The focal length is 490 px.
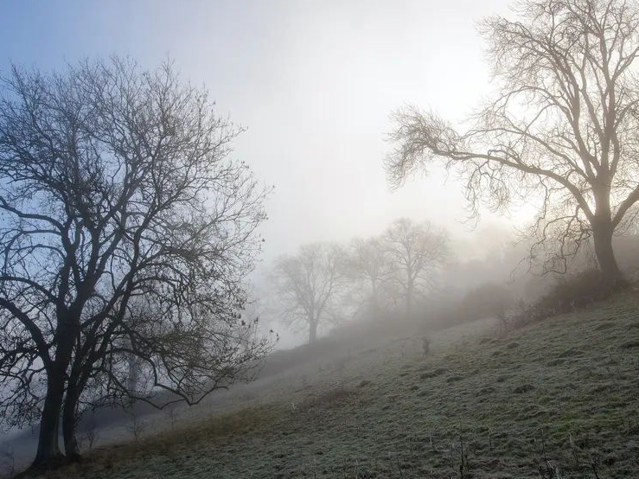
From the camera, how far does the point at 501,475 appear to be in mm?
5415

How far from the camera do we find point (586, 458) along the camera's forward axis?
5.31 m

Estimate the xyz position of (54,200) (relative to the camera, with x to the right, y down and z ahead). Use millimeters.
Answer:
(-7499, -1124, 13888)

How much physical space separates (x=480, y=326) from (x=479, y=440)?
15703mm

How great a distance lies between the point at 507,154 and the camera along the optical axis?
1780 cm

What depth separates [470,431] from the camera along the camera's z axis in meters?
7.18

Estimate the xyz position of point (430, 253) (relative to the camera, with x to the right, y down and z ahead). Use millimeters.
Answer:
(12446, 1562, 55640)

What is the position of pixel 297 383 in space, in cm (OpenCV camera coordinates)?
(-89, 583, 2021)

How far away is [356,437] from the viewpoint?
8.55 meters

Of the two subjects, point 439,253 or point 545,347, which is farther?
point 439,253

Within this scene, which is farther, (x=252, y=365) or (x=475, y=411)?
(x=252, y=365)

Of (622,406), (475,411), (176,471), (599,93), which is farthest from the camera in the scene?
(599,93)

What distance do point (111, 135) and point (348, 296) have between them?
56.9 meters

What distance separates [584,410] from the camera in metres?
6.75

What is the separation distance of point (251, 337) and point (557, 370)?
8.38 metres

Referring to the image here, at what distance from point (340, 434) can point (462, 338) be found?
1030 cm

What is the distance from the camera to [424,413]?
29.1ft

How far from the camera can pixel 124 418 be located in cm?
3067

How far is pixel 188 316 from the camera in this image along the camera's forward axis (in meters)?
14.3

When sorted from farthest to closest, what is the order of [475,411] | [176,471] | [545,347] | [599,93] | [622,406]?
1. [599,93]
2. [545,347]
3. [176,471]
4. [475,411]
5. [622,406]

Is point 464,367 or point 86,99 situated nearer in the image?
point 464,367

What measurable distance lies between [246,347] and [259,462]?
5.29 meters

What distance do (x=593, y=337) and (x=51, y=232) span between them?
1430 centimetres
